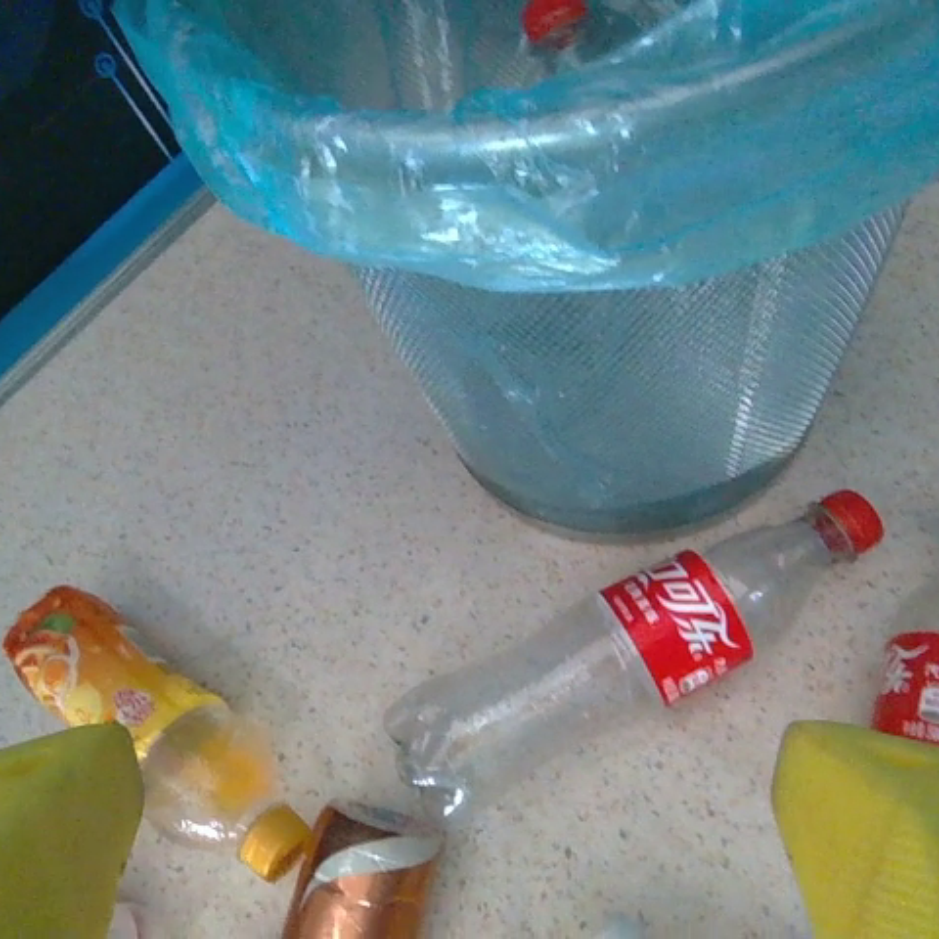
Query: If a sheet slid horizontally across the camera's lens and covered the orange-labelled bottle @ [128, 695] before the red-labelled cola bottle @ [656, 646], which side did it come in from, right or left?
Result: left
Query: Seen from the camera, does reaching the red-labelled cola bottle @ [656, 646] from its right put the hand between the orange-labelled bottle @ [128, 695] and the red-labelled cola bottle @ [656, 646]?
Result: no
